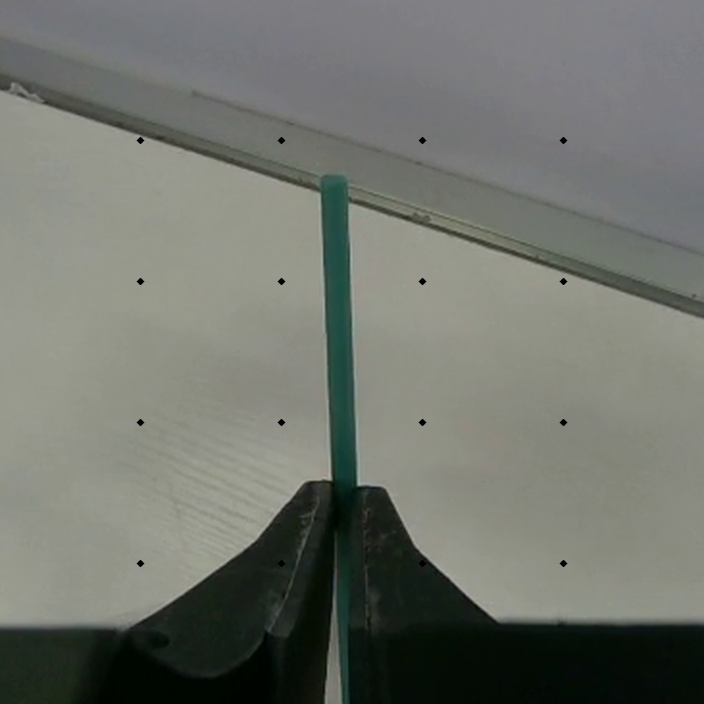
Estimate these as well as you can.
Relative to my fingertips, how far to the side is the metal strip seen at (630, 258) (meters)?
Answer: Right 0.105 m
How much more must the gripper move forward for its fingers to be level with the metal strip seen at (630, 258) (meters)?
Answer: 0.152 m
